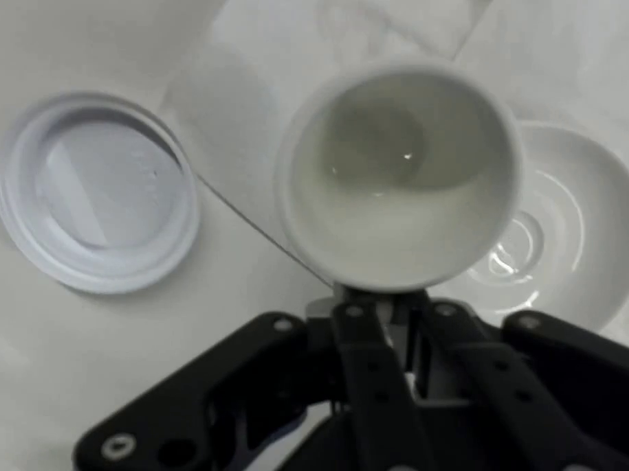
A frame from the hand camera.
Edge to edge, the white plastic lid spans 9 cm.
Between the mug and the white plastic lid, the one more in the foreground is the mug.
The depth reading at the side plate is 23 cm.
